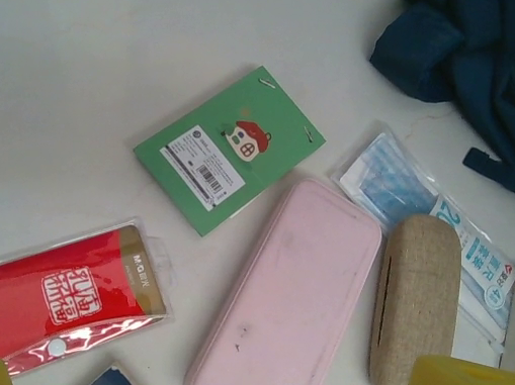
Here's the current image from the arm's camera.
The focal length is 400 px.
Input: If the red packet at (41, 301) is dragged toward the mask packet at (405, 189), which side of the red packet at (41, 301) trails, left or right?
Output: left
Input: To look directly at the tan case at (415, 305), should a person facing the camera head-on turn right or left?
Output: left
